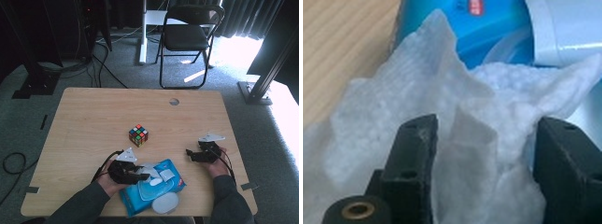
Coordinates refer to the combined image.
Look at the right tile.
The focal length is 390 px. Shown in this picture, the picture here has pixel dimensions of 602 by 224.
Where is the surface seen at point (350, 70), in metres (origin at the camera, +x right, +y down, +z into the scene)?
(-0.054, -0.022, 0.204)

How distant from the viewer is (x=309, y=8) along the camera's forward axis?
22.1cm

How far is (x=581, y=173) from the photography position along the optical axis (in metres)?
0.075

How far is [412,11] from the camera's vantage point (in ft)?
0.518

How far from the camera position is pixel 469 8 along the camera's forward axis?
15.4 centimetres

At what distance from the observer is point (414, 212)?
72 mm

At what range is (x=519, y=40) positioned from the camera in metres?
0.144

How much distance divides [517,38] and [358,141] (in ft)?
0.228

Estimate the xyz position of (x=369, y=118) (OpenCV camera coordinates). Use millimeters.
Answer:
(-25, 2, 117)

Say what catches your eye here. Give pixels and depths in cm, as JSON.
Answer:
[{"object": "crumpled white wipe", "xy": [368, 137], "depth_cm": 11.4}]

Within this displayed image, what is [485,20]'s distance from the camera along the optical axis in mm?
151

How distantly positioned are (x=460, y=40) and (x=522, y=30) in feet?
0.078

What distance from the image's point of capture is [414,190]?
7.2cm
